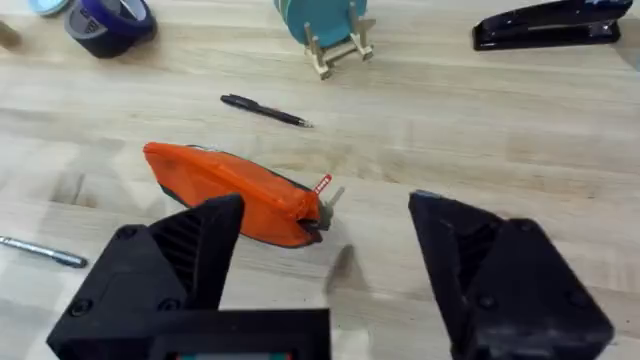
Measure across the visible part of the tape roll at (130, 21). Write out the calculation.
True size ≈ 8.6 cm
Edge pixels: (95, 18), (153, 18)
Size in the image = 153 - 95 = 58 px
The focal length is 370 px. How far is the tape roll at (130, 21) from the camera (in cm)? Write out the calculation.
Distance = focal length * true size / size in the image = 370 * 8.6 / 58 = 54.9 cm
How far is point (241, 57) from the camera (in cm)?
56.2
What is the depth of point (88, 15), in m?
0.60
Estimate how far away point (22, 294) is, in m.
0.48
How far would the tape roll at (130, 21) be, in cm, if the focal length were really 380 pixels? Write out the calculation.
Distance = focal length * true size / size in the image = 380 * 8.6 / 58 = 56.3 cm
